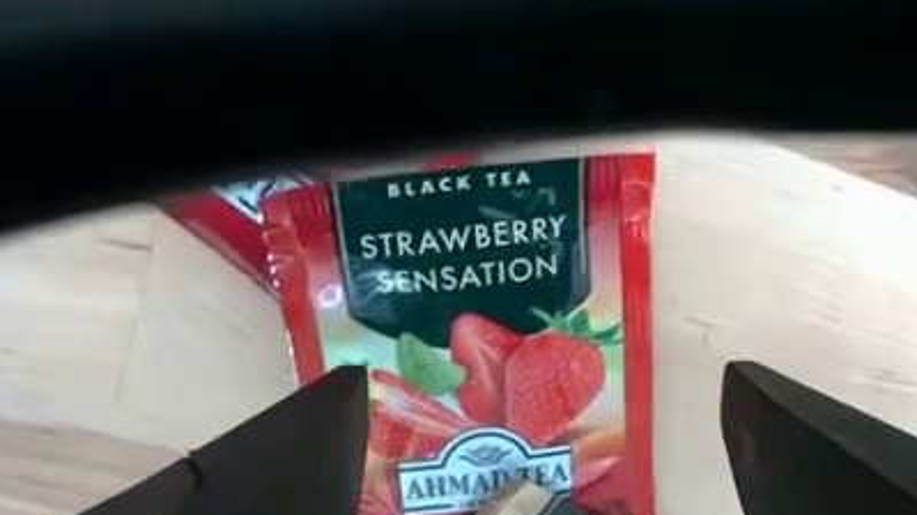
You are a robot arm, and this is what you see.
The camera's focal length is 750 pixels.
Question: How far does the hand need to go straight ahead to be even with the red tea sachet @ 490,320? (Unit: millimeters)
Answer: 30 mm

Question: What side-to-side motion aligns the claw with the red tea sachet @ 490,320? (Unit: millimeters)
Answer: left 9 mm

